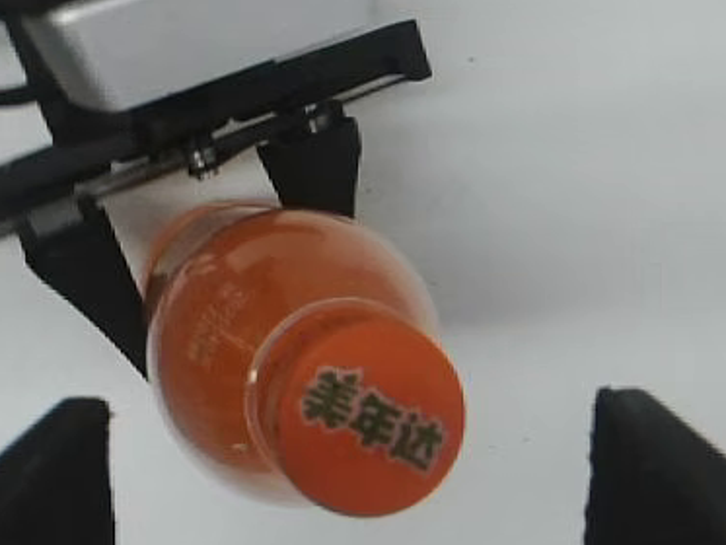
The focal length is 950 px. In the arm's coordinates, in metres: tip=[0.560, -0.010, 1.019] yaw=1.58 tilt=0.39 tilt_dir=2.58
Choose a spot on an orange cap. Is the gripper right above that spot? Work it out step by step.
Orange cap: at (370, 409)
Spot straight below the gripper: (331, 431)
Error right in the picture ~ 0.006 m
Error up in the picture ~ 0.003 m
Picture right, in the arm's axes = (cos(yaw), sin(yaw)) = (cos(1.58), sin(1.58)) = (-0.009, 1.000)
Picture up, in the arm's axes = (-sin(yaw), cos(yaw)) = (-1.000, -0.009)
Move = error right * picture right + error up * picture up = 0.006 * (-0.009, 1.000) + 0.003 * (-1.000, -0.009) = (-0.003, 0.006) m
Goal = tip + move = (0.560, -0.010) + (-0.003, 0.006) = (0.557, -0.004) m
Distance to move = sqrt((-0.003)**2 + 0.006**2) = 0.007 m
Lined up (within 0.02 m)? 0.007 < 0.02, so yes
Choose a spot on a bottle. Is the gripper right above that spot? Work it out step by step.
Bottle: at (300, 372)
Spot straight below the gripper: (331, 431)
Error right in the picture ~ -0.004 m
Error up in the picture ~ 0.009 m
Picture right, in the arm's axes = (cos(yaw), sin(yaw)) = (cos(1.58), sin(1.58)) = (-0.009, 1.000)
Picture up, in the arm's axes = (-sin(yaw), cos(yaw)) = (-1.000, -0.009)
Move = error right * picture right + error up * picture up = -0.004 * (-0.009, 1.000) + 0.009 * (-1.000, -0.009) = (-0.009, -0.004) m
Goal = tip + move = (0.560, -0.010) + (-0.009, -0.004) = (0.551, -0.014) m
Distance to move = sqrt((-0.009)**2 + (-0.004)**2) = 0.010 m
Lined up (within 0.02 m)? 0.010 < 0.02, so yes
